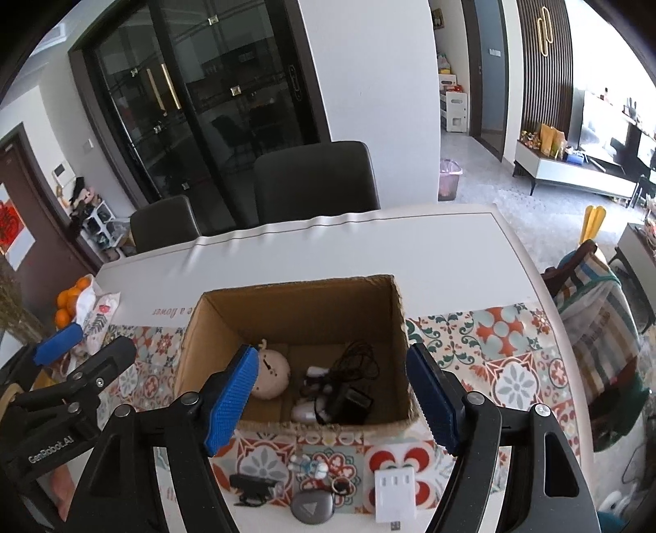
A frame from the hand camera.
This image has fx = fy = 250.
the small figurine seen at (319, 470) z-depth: 9.7 inches.
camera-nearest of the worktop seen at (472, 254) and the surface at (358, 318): The surface at (358, 318).
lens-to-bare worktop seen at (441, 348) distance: Not in frame.
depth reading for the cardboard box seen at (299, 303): 11.4 inches.
